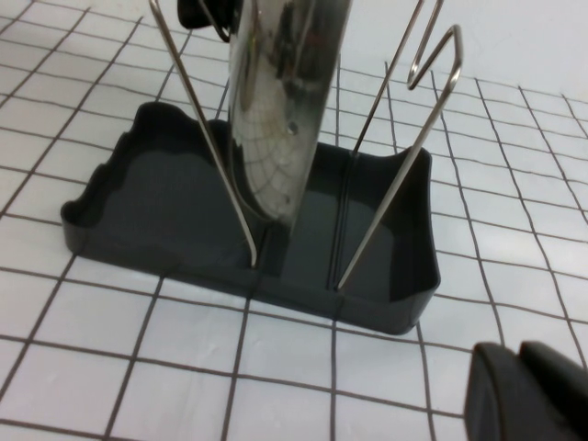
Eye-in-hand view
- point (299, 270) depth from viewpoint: 0.342 m.
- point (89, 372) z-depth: 0.264 m.
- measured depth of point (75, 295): 0.294 m.
